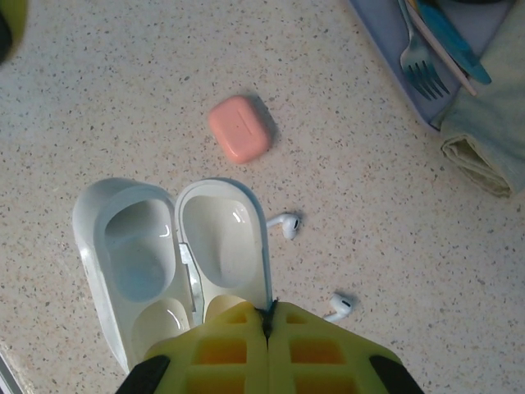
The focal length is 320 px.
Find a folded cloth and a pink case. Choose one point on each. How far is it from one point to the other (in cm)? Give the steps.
Folded cloth: at (484, 139), depth ≈ 24.6 cm
Pink case: at (239, 129), depth ≈ 28.5 cm
Difference in the image plane ≈ 19.3 cm
Depth difference = 28.5 - 24.6 = 3.9 cm
Straight-line distance = √(difference in the image plane² + depth difference²) = √(19.3² + 3.9²) = 19.7 cm
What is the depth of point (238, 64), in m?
0.309
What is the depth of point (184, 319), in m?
0.089
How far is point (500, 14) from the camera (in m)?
0.293
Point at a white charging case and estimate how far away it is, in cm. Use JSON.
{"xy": [148, 246], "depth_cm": 8.0}
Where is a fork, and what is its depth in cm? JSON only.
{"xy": [420, 61], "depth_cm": 28.9}
